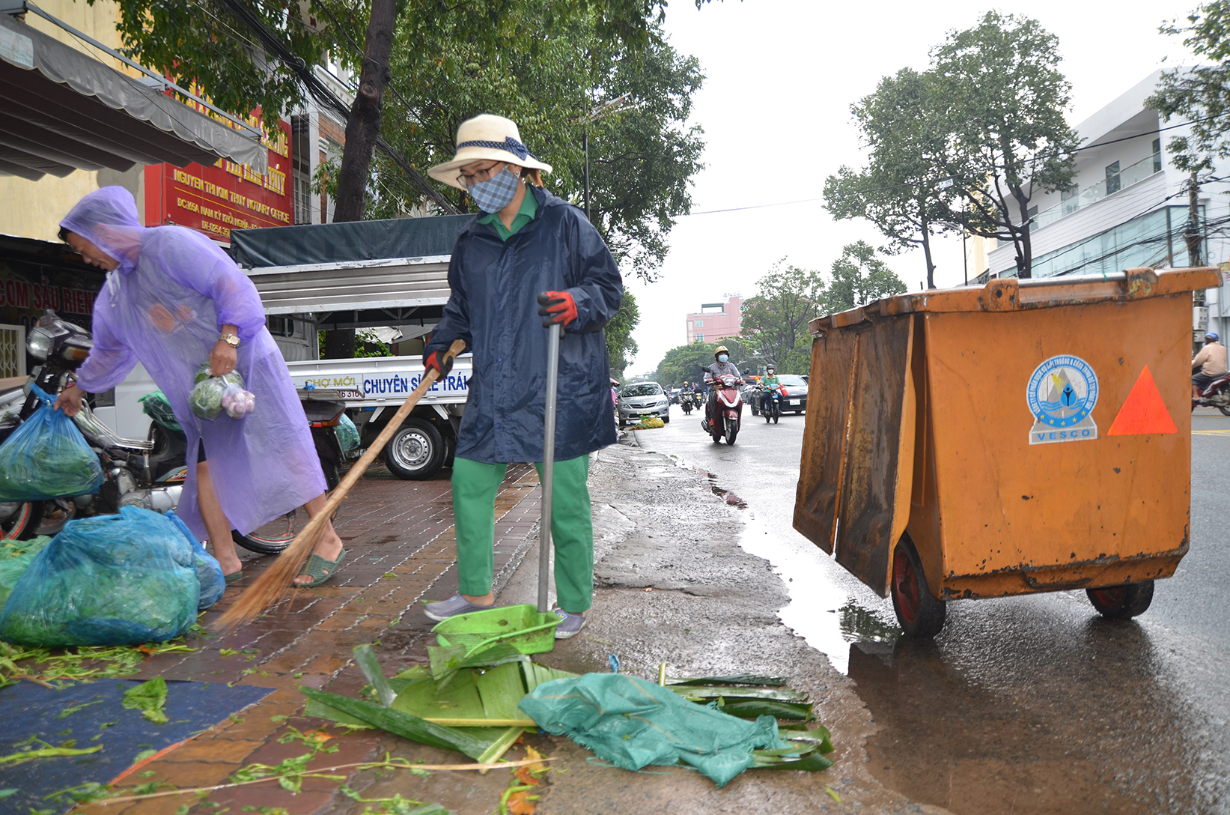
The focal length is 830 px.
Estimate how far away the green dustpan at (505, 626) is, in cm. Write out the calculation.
Opposite edges: (432, 629), (557, 625)
Physical span ~ 38.8 cm
Apparent span = sqrt((557 - 432)**2 + (629 - 625)**2) = 125 px
Distance = focal length * physical span / apparent span = 830 * 38.8 / 125 = 257.6 cm
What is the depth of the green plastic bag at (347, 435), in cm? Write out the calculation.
Opposite edges: (342, 413), (355, 448)
Physical span ~ 29.0 cm
Apparent span = sqrt((355 - 342)**2 + (448 - 413)**2) = 37 px
Distance = focal length * physical span / apparent span = 830 * 29.0 / 37 = 650.5 cm
